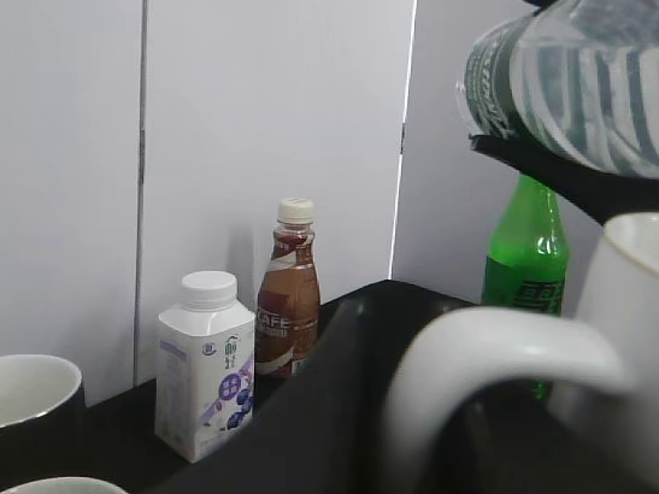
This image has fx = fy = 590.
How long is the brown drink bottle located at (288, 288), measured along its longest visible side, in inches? about 6.3 inches
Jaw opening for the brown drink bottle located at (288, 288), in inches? about 2.1 inches
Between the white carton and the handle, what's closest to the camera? the handle
